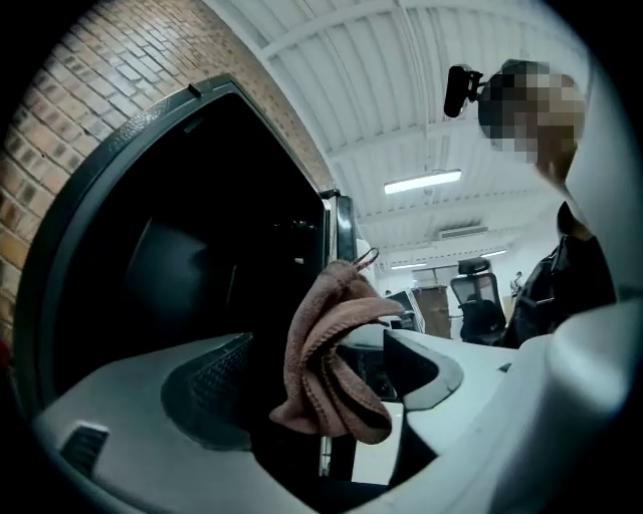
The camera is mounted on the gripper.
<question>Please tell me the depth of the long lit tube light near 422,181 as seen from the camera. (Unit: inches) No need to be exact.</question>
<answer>70</answer>
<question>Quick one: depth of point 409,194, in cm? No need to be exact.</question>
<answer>245</answer>
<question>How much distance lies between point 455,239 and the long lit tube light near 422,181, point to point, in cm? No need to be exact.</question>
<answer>244</answer>
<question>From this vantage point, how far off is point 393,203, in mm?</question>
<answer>2715</answer>
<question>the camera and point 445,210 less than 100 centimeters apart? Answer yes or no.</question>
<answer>No</answer>
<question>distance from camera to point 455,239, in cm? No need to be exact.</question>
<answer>308</answer>
